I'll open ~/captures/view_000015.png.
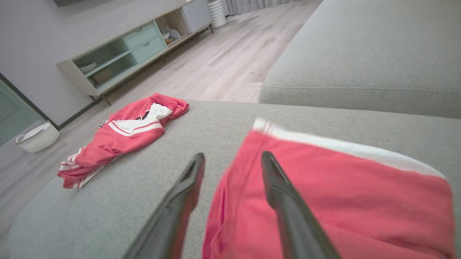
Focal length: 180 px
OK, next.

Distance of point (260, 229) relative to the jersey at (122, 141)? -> 320 mm
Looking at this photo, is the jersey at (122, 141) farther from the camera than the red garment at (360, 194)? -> yes
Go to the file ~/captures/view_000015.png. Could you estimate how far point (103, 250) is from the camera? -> 228 mm
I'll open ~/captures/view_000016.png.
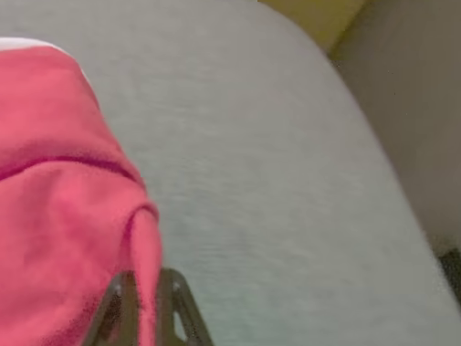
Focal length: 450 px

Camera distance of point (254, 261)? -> 200 mm
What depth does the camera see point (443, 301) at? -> 232 mm
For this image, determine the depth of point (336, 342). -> 192 mm
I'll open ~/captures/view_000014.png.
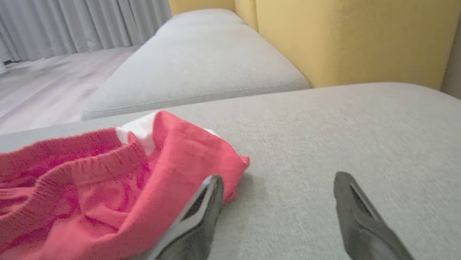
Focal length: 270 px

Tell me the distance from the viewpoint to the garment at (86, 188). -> 198 mm
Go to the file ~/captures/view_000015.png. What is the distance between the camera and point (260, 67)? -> 1397 mm
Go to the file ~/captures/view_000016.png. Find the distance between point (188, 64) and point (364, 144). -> 113 mm
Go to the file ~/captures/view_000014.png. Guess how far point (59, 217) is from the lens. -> 196 mm
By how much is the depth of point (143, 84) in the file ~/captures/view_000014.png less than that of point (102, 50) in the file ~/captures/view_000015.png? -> 1139 mm
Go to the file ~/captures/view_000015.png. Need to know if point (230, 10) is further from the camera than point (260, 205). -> yes
